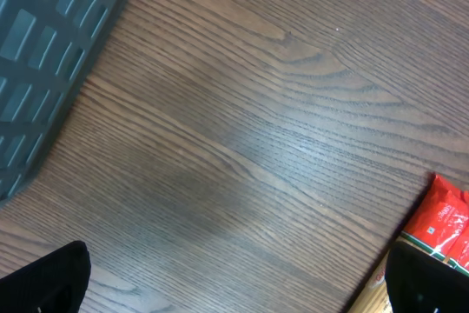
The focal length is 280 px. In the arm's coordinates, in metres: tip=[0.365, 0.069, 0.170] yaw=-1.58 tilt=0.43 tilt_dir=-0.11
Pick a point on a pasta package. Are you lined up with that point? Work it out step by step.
Pasta package: pixel (447, 230)
Where the gripper would land: (224, 186)
Gap right in the picture ~ 0.200 m
Gap up in the picture ~ -0.034 m
Picture right, in the arm's axes = (cos(yaw), sin(yaw)) = (cos(-1.58), sin(-1.58)) = (-0.009, -1.000)
Picture up, in the arm's axes = (-sin(yaw), cos(yaw)) = (1.000, -0.009)
Move = gap right * picture right + gap up * picture up = 0.200 * (-0.009, -1.000) + (-0.034) * (1.000, -0.009) = (-0.036, -0.200) m
Target = tip + move = (0.365, 0.069) + (-0.036, -0.200) = (0.329, -0.131) m
Distance to move = sqrt((-0.036)**2 + (-0.200)**2) = 0.203 m
Lined up (within 0.02 m)? 0.203 >= 0.02, so no
